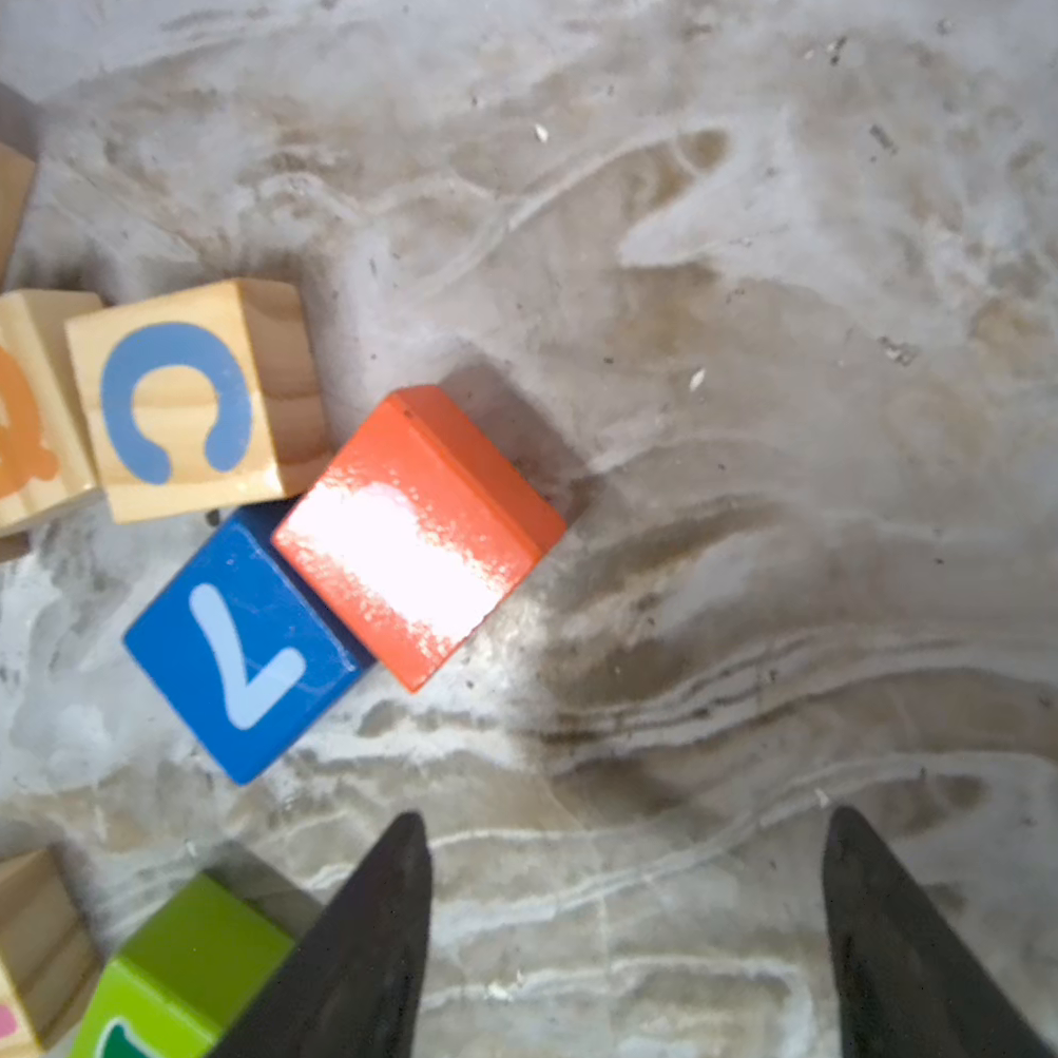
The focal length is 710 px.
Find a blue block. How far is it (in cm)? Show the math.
Location: (238, 640)
Edge pixels: (192, 559), (321, 714)
Size in the image = √((321 − 192)² + (714 − 559)²) = 202 px
Physical size ≈ 2.8 cm
Depth = focal length × physical size ÷ size in the image = 710 × 2.8 ÷ 202 = 9.8 cm
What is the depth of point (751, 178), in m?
0.10
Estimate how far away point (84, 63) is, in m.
0.11
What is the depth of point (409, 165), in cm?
10.6
